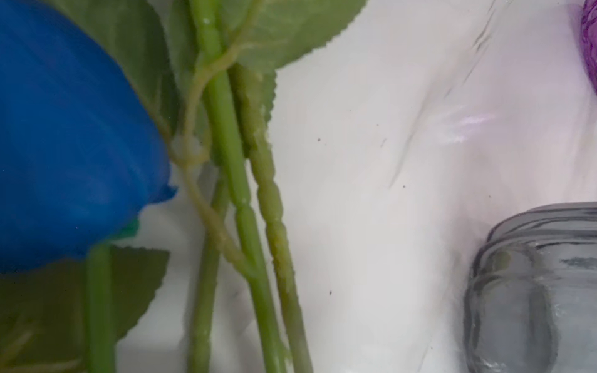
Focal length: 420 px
How far away from the viewer does the spot at pixel <272, 261> sit in metres?
Answer: approximately 0.106 m
Work out how far the spot at pixel <334, 164> is from the camera's viewpoint. I need it in metres.
Answer: approximately 0.136 m
Quick one: depth of the spot at pixel <221, 231> in metres?
Answer: approximately 0.104 m
Give me the range from the camera to the spot at pixel <552, 349>. I need it in metres.
Answer: approximately 0.135 m
Tell me which of the spot at pixel <361, 76> and the spot at pixel <567, 154> sits nearer to the lens.
Answer: the spot at pixel <361, 76>
Taking depth into account, what's the distance between the spot at pixel <552, 349> and the spot at pixel <567, 154> in metres?
Answer: approximately 0.172 m
